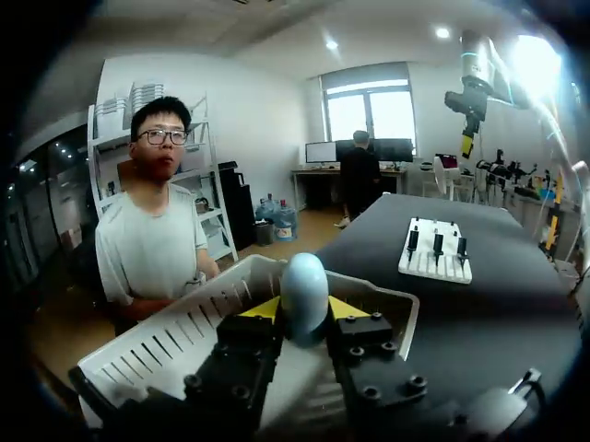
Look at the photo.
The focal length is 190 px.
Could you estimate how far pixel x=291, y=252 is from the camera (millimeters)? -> 2000
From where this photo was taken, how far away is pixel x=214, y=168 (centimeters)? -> 159.1
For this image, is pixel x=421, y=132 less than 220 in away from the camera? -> yes
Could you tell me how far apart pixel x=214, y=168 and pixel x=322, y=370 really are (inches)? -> 70.1
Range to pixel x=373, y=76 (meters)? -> 2.301
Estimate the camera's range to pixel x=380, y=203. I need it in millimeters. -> 769
